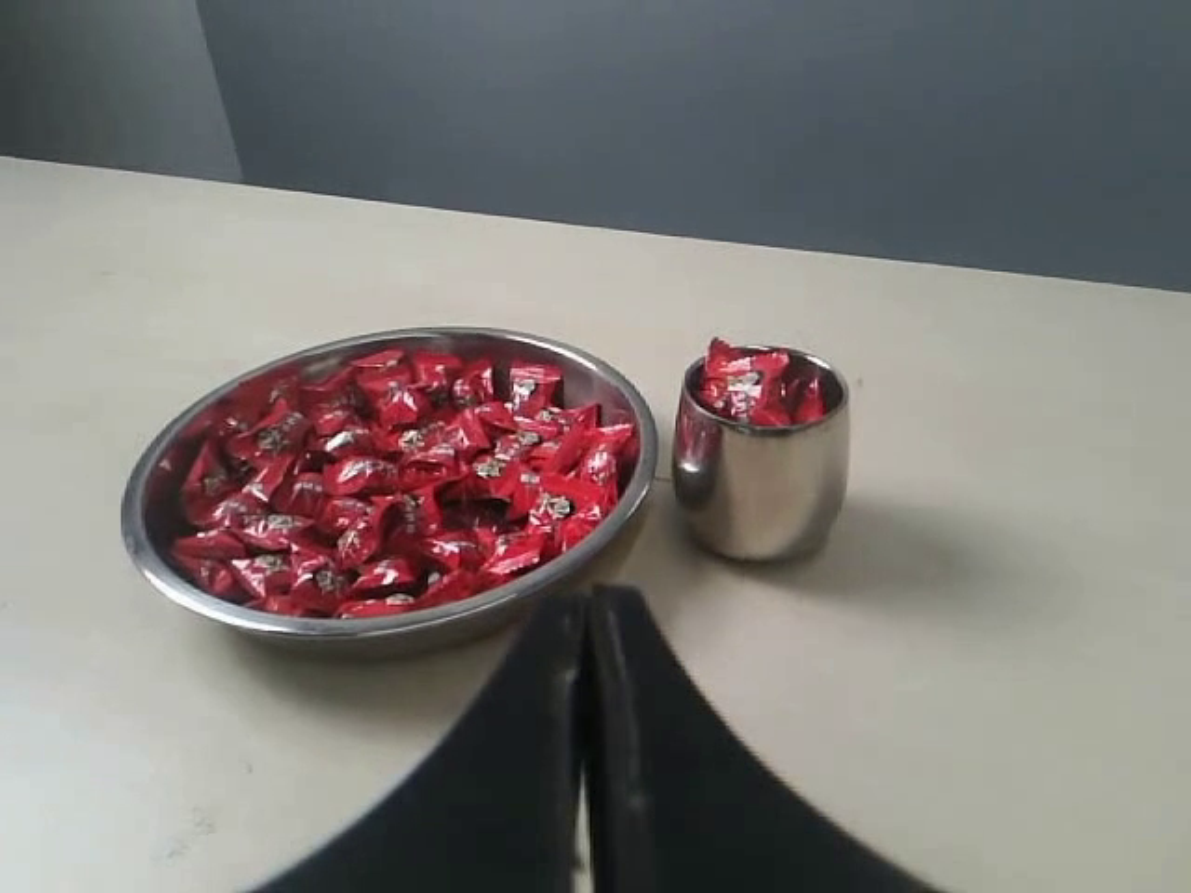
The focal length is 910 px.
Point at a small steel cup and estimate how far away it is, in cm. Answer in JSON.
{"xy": [760, 490], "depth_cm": 36.3}
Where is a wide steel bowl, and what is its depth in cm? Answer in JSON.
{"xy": [159, 572], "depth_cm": 34.8}
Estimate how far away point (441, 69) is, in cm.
104.6
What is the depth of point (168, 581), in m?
0.343
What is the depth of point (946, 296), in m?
0.601
